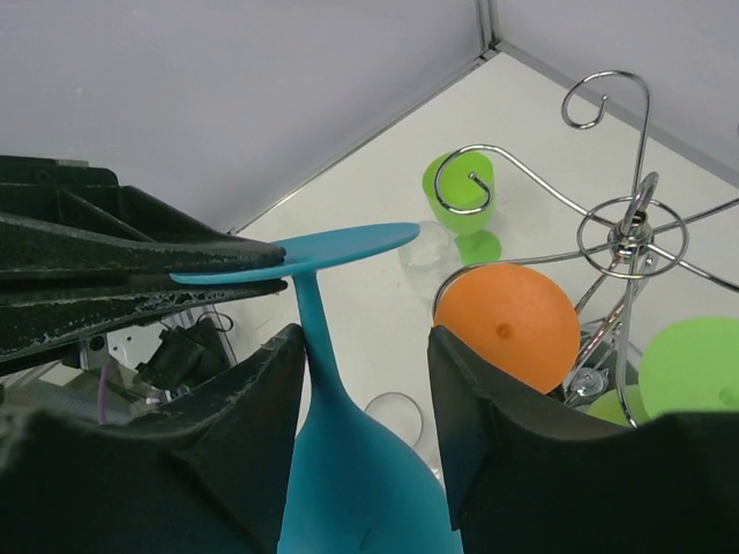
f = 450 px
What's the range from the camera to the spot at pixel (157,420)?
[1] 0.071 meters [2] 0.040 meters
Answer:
1
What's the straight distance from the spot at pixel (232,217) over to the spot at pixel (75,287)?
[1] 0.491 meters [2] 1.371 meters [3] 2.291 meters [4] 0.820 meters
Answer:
4
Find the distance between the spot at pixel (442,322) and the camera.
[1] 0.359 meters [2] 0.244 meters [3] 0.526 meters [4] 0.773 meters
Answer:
2
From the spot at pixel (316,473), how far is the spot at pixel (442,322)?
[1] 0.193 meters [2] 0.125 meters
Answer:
2
